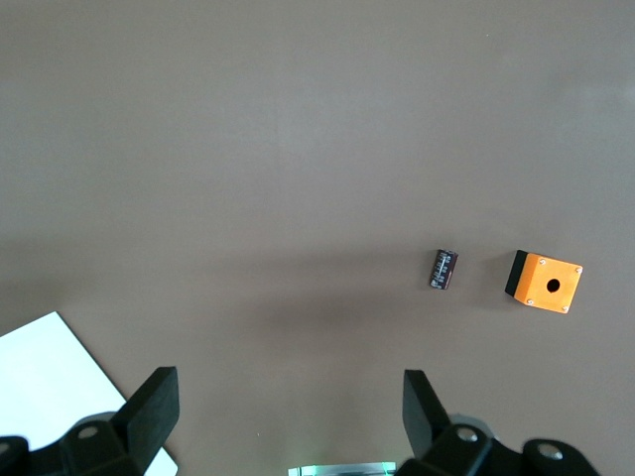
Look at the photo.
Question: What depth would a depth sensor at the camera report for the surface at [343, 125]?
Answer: 59.7 centimetres or so.

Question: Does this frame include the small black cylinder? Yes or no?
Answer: yes

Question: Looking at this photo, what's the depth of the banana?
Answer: I don't see any banana in this image.

